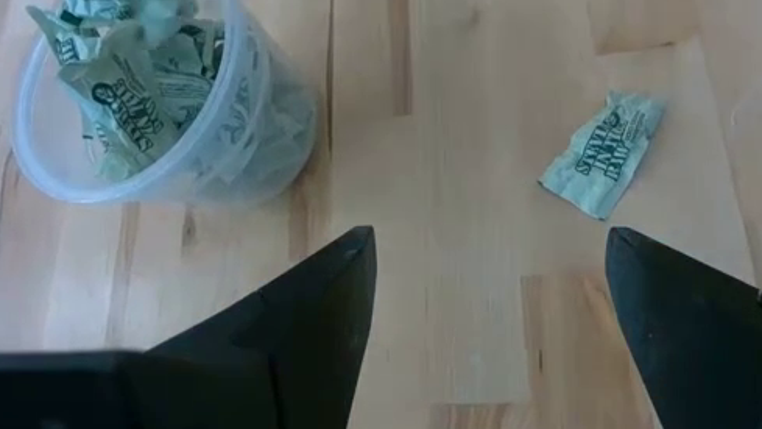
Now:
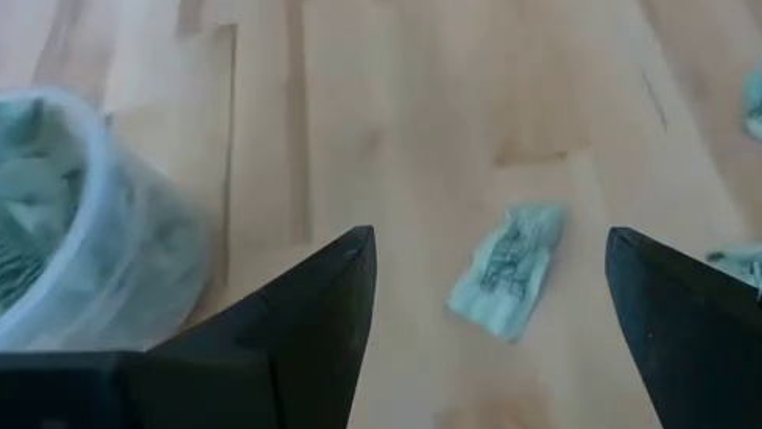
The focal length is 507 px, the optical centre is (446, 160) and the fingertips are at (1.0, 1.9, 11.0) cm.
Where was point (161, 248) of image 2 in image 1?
[275, 109]
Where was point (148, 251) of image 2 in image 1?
[267, 111]
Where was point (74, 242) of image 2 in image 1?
[217, 99]
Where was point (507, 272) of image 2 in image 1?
[604, 156]
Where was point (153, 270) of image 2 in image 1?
[273, 129]
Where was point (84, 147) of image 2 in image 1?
[218, 10]
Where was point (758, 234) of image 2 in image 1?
out of view
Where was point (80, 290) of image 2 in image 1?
[221, 142]
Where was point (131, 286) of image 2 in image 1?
[258, 141]
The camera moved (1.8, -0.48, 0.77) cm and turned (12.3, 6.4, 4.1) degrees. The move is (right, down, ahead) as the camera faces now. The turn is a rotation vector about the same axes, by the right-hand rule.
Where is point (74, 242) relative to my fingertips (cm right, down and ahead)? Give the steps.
Same point in image 1: (217, 99)
Lens distortion: small
Without the rotation = (217, 99) rotated by (-12.3, -6.4, -4.1) degrees = (144, 228)
Shift in x = 144 - 74 = 70 px
Pixels from centre = 144 - 446 = -302 px
Depth = (focal length * move right - pixels from centre * move ahead) / shift = (507 * 1.8 - (-302) * 0.77) / 70 = (912.6 - (-232.54)) / 70 = 1145.14 / 70 = 16.4 cm
Right of the camera: about -12.2 cm
Down from the camera: about 2.7 cm
From the fingertips = (right, down, depth) - fingertips = (-12.2, 2.7, 16.4) - (1.0, 1.9, 11.0) = (-13.2, 0.8, 5.4) cm
Would the fingertips close on that exact spot? no
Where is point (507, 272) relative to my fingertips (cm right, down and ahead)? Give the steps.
Same point in image 1: (604, 156)
Lens distortion: small
Without the rotation = (604, 156) rotated by (-12.3, -6.4, -4.1) degrees = (549, 256)
Shift in x = 549 - 507 = 42 px
Pixels from centre = 549 - 446 = 103 px
Depth = (focal length * move right - pixels from centre * move ahead) / shift = (507 * 1.8 - 103 * 0.77) / 42 = (912.6 - 79.31) / 42 = 833.29 / 42 = 19.8 cm
Right of the camera = (x - centre x) * depth / focal length = (507 - 446) * 19.8 / 507 = 2.4 cm
Down from the camera = (y - centre y) * depth / focal length = (272 - 160) * 19.8 / 507 = 4.4 cm
From the fingertips = (right, down, depth) - fingertips = (2.4, 4.4, 19.8) - (1.0, 1.9, 11.0) = (1.4, 2.5, 8.8) cm
Would the fingertips close on that exact spot? no
